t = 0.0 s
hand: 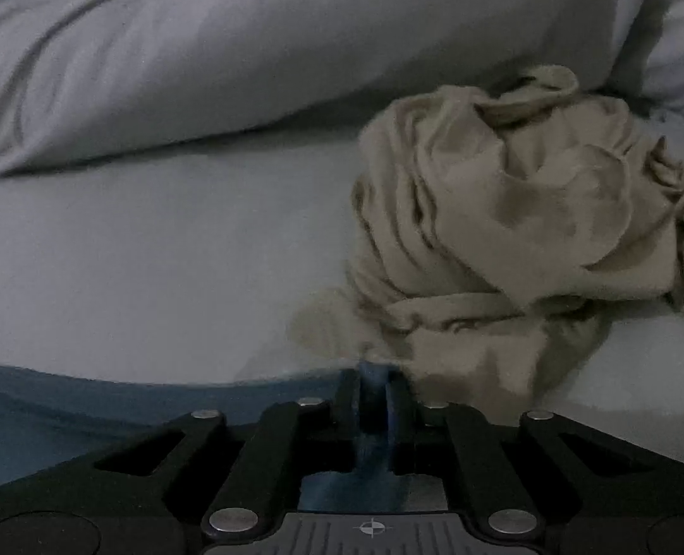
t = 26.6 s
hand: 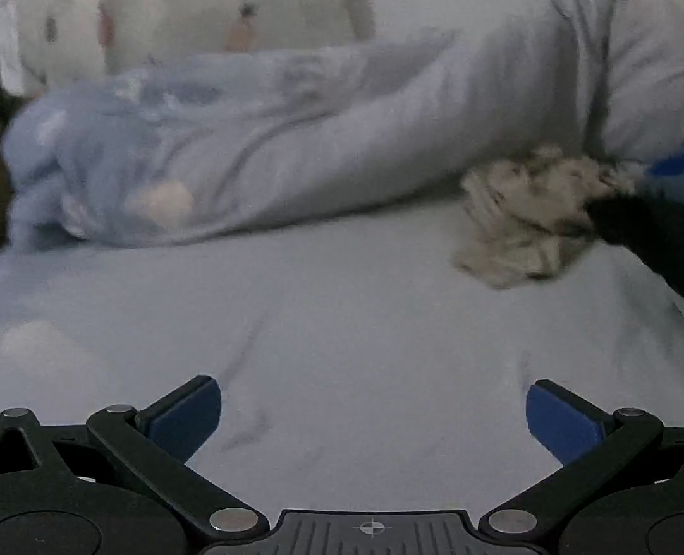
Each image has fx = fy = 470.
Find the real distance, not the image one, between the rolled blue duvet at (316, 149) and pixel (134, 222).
Roughly 31.5cm.
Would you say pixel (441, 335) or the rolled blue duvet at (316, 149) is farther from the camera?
The rolled blue duvet at (316, 149).
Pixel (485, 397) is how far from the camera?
Roughly 29.5cm.
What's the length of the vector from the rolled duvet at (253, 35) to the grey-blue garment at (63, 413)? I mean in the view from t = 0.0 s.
Roughly 24.1cm.
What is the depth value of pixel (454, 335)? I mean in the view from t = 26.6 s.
Roughly 36.7cm.
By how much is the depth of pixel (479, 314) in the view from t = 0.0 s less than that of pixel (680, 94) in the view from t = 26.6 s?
38.2cm.
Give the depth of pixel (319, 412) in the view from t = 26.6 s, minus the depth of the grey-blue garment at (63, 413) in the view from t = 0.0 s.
15.4cm.
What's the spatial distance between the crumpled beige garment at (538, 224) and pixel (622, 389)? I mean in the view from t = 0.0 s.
Roughly 7.9cm.
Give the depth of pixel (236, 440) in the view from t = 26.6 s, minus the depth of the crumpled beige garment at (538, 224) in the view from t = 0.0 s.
12.2cm.
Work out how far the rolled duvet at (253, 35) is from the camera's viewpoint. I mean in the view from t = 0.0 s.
Roughly 27.2cm.
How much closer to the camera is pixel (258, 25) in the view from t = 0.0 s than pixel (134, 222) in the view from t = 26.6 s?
43.6cm.
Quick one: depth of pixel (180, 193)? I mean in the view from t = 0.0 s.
Roughly 29.5cm.
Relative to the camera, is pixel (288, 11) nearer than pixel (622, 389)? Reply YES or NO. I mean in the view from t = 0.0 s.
NO.
